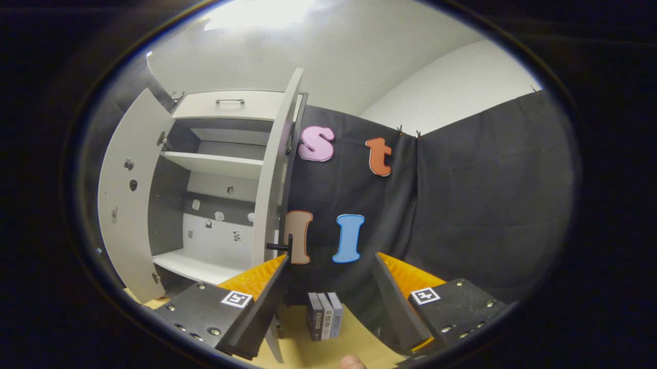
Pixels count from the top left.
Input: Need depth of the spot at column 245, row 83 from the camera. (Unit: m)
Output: Maybe 1.249 m.
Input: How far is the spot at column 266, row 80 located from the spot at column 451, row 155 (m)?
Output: Roughly 1.761 m in a straight line.
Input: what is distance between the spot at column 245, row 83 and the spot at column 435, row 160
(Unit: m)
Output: Best guess: 1.912 m.
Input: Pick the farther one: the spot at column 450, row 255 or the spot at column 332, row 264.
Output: The spot at column 332, row 264 is further away.
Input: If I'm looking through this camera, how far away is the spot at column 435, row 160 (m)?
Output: Around 0.746 m.
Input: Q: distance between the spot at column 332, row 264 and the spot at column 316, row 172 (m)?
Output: Straight line: 0.537 m.
